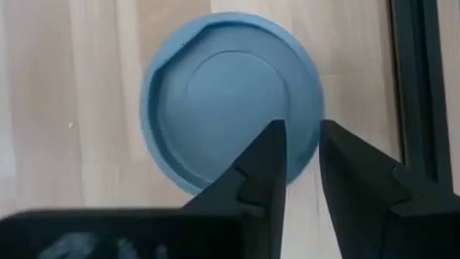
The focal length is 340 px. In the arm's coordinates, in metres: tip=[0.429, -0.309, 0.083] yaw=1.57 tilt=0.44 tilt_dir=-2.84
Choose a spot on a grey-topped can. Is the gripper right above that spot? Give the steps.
Grey-topped can: at (232, 99)
Spot straight below the gripper: (302, 135)
Error right in the image ≈ -0.025 m
Error up in the image ≈ 0.012 m
Image right, in the arm's axes = (cos(yaw), sin(yaw)) = (cos(1.57), sin(1.57)) = (0.001, 1.000)
Image up, in the arm's axes = (-sin(yaw), cos(yaw)) = (-1.000, 0.001)
Move = error right * image right + error up * image up = -0.025 * (0.001, 1.000) + 0.012 * (-1.000, 0.001) = (-0.012, -0.025) m
New position = tip + move = (0.429, -0.309) + (-0.012, -0.025) = (0.417, -0.334) m
Distance to move = sqrt((-0.012)^2 + (-0.025)^2) = 0.028 m
Lined up (within 0.02 m)? 0.028 >= 0.02, so no
